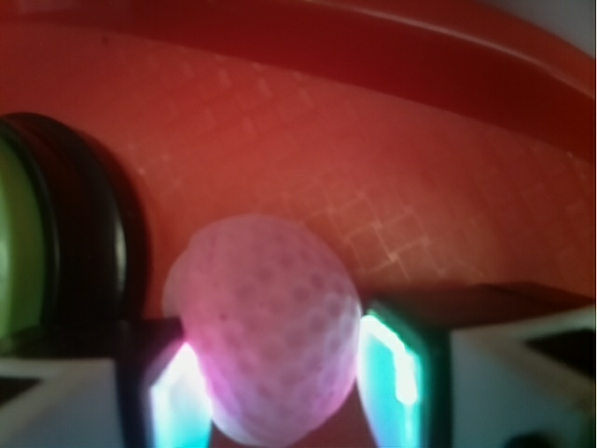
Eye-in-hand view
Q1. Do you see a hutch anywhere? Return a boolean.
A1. False

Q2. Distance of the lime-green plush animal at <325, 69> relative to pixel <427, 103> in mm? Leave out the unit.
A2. Not in this picture

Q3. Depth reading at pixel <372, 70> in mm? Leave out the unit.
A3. 83

